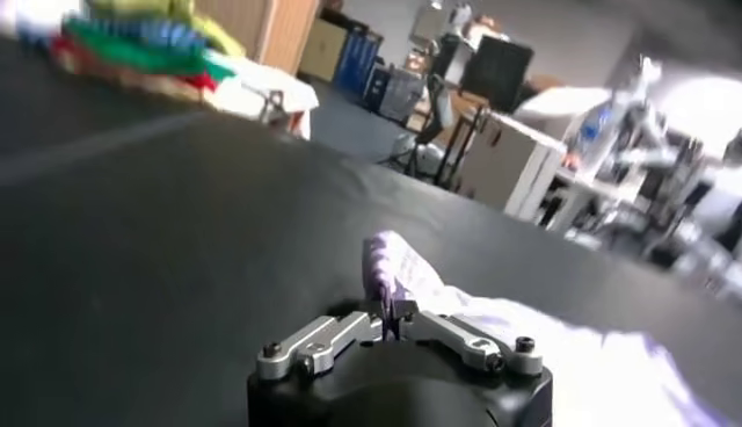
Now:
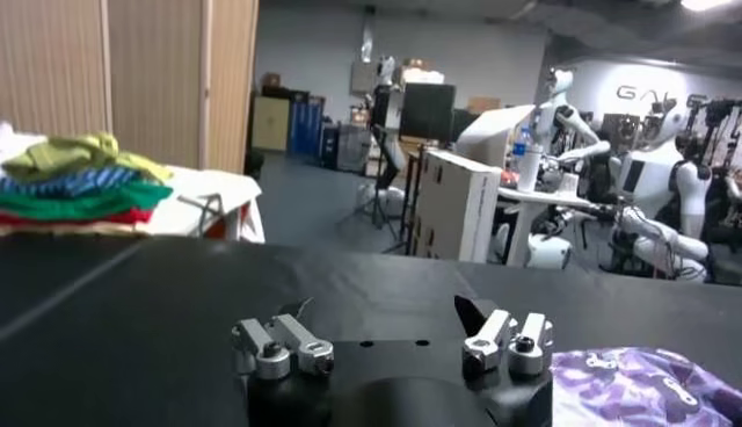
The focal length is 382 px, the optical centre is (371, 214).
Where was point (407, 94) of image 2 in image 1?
[481, 48]
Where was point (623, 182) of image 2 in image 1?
[681, 197]
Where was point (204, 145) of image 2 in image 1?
[262, 46]
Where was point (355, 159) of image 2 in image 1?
[400, 107]
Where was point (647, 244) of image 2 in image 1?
[688, 265]
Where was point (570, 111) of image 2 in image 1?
[647, 108]
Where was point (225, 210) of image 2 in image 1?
[286, 109]
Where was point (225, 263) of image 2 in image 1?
[291, 154]
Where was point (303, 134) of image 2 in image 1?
[352, 68]
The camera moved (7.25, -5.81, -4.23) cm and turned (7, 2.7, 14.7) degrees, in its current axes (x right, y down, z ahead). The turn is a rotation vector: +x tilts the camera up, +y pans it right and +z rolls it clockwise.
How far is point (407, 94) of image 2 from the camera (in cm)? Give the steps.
In image 1: (481, 48)
Lens distortion: small
Corrected for the turn = (481, 48) rotated by (-7, -2.7, -14.7) degrees = (420, 83)
Parallax in x = 420 - 407 = 13 px
Pixels from centre = 420 - 371 = 49 px
Depth = (focal length * move right - pixels from centre * move ahead) / parallax = (382 * 7.25 - 49 * (-4.23)) / 13 = (2769.5 - (-207.27)) / 13 = 2976.77 / 13 = 229.0 cm
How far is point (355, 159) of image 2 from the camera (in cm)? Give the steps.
In image 1: (400, 107)
Lens distortion: small
Corrected for the turn = (400, 107) rotated by (-7, -2.7, -14.7) degrees = (360, 154)
Parallax in x = 360 - 355 = 5 px, too small to triangulate
Depth by eye ≈ 630.4 cm
